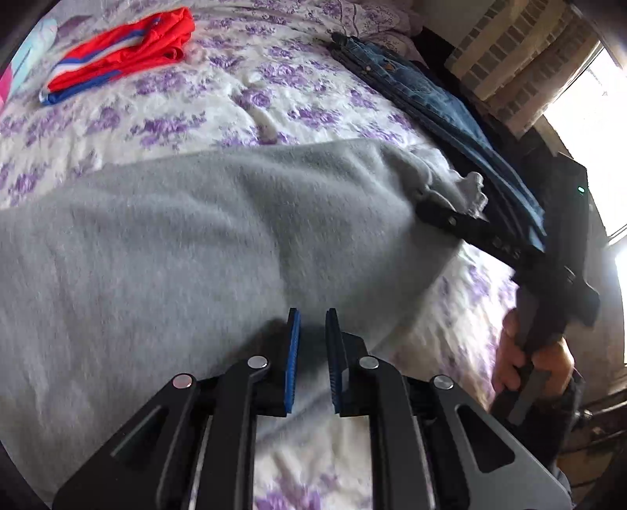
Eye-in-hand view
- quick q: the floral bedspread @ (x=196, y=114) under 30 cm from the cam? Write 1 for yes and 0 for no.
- 1
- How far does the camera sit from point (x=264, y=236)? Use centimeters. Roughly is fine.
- 13 cm
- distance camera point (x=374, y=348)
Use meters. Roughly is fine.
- 0.14 m
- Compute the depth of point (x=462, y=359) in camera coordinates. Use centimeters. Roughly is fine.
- 16 cm
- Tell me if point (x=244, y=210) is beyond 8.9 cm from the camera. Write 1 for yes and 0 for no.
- 1
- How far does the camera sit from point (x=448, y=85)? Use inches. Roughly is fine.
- 17 in
